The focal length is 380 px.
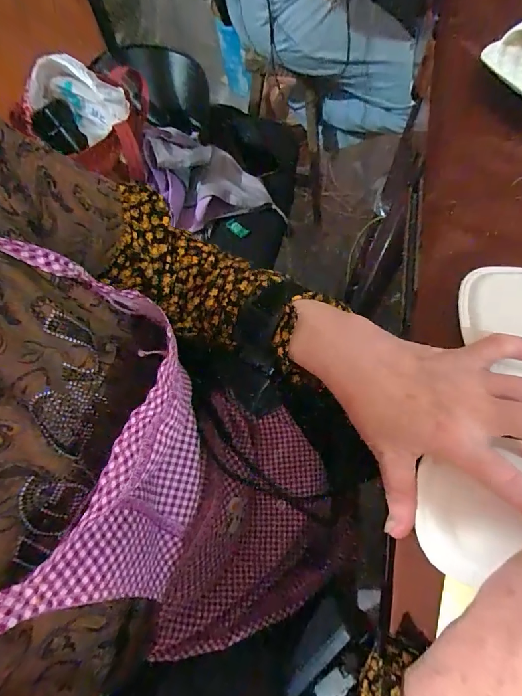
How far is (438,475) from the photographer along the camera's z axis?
0.244 metres

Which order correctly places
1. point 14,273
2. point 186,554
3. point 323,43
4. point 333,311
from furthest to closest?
point 323,43, point 186,554, point 333,311, point 14,273

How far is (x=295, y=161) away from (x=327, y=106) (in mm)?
254

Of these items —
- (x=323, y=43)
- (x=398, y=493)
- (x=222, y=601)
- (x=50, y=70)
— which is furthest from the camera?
(x=323, y=43)

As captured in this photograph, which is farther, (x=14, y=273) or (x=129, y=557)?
(x=129, y=557)

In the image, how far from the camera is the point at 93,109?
2.066 ft

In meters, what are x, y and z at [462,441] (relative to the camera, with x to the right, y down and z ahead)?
(0.117, 0.054, 0.220)

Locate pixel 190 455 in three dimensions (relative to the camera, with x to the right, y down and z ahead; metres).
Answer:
(-0.061, 0.092, 0.327)

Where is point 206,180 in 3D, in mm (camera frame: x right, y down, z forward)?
(-101, -308, 702)

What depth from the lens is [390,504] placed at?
242 mm

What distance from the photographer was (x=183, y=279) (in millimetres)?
331

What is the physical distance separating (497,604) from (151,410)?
20.4cm

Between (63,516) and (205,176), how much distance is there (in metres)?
0.637

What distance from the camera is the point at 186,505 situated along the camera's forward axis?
0.318 m

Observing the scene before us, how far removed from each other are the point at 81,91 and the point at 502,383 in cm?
72.5

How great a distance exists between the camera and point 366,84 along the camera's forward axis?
83.5cm

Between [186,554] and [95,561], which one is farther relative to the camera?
[186,554]

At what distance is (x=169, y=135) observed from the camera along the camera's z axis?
643 mm

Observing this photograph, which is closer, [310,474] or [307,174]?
[310,474]

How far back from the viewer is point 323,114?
0.982 m

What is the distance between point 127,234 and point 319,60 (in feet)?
2.476

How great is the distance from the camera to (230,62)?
4.812ft

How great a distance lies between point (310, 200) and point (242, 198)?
0.655 metres
